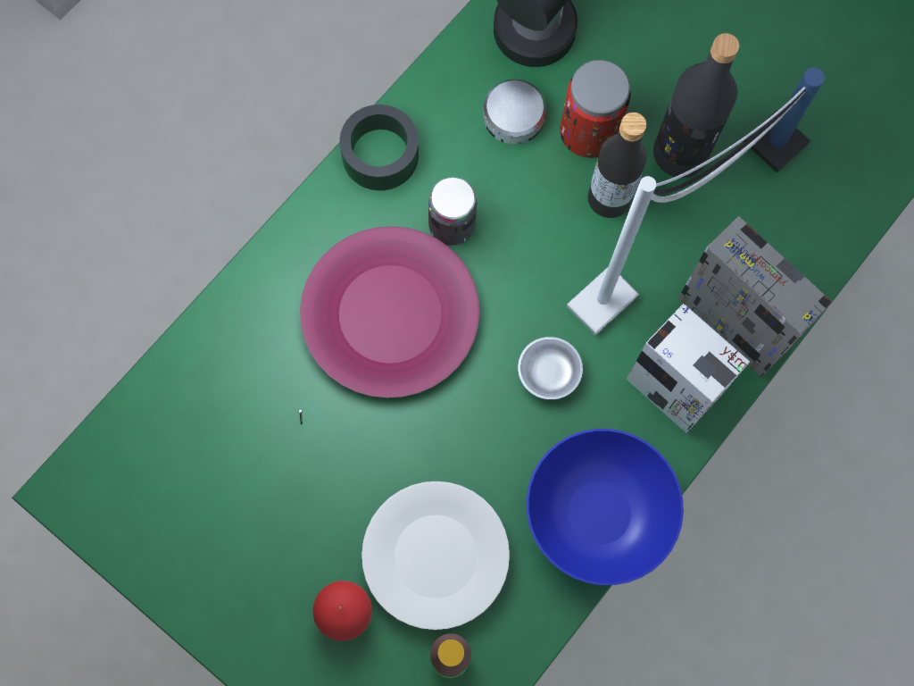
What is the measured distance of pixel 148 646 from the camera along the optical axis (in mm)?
2571

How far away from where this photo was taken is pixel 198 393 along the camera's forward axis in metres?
1.736

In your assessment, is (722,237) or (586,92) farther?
(586,92)

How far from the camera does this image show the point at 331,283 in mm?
1769

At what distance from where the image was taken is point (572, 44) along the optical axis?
187.3 centimetres

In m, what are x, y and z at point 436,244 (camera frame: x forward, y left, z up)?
(1.779, 0.027, 0.131)

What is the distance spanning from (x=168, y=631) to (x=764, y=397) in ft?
4.841

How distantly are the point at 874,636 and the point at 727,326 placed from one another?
1.157 m

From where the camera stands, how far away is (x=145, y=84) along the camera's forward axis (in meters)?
2.897

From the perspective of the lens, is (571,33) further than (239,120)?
No

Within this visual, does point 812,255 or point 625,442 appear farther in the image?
point 812,255

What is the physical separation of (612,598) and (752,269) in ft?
3.888

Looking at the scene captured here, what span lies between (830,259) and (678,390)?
33.7cm

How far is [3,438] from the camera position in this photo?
2678 mm

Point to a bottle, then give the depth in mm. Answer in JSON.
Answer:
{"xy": [698, 111], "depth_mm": 1645}

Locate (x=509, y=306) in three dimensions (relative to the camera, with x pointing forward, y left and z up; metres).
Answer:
(1.775, -0.069, 0.048)

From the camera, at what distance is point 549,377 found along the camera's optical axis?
5.724 ft

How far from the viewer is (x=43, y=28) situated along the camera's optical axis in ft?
9.614
